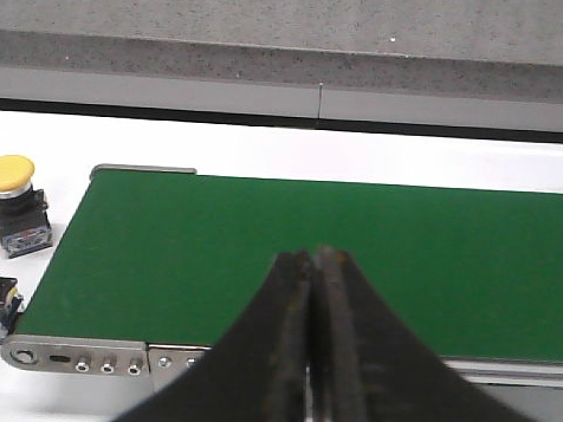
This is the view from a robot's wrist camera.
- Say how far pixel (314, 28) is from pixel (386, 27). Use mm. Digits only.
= 76
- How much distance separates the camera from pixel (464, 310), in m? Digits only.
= 0.356
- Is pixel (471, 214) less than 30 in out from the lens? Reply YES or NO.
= YES
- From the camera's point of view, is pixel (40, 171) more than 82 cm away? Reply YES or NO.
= NO
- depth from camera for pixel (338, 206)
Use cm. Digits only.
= 42.5
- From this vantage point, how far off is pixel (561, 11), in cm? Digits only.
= 62.9
